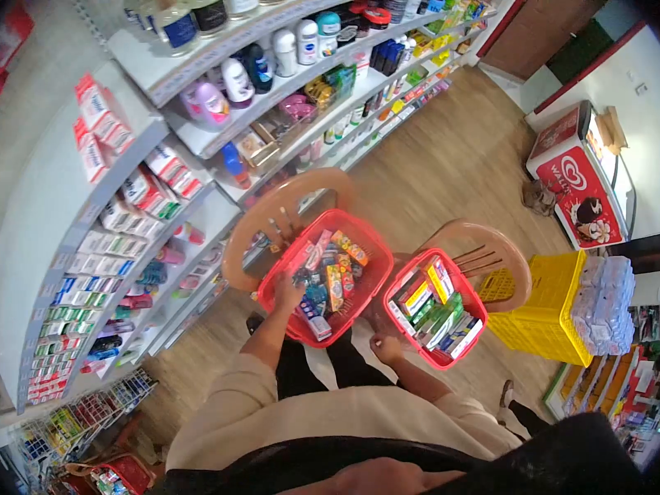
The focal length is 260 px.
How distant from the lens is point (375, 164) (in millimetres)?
1462

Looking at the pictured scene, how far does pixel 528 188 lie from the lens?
1473 mm

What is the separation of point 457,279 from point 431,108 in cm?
135.0

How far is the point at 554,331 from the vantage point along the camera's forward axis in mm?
757

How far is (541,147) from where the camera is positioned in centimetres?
145.9

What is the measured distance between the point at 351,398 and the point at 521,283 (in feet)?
2.17

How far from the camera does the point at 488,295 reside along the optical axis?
4.364 feet

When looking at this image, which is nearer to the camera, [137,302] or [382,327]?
[137,302]

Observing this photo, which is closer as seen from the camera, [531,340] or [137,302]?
[137,302]

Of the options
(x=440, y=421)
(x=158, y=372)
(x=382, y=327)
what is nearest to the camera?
(x=440, y=421)

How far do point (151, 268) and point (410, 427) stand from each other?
0.68m

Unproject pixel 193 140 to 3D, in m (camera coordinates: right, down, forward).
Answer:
(-0.235, -0.186, 0.366)

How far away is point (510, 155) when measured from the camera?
1.60 metres

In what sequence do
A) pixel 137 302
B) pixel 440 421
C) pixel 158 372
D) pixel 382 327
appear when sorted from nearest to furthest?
1. pixel 440 421
2. pixel 137 302
3. pixel 382 327
4. pixel 158 372

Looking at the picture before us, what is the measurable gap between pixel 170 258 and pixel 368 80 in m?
0.83

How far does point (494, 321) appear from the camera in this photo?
1281 millimetres

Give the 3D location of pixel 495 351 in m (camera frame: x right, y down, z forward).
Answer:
(1.104, 0.692, 1.322)

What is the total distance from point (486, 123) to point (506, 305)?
1.59 meters

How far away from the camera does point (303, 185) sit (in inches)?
24.39

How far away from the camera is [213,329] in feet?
4.18

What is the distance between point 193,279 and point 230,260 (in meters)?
0.38

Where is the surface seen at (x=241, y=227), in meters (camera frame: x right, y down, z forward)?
(-0.205, -0.047, 0.564)
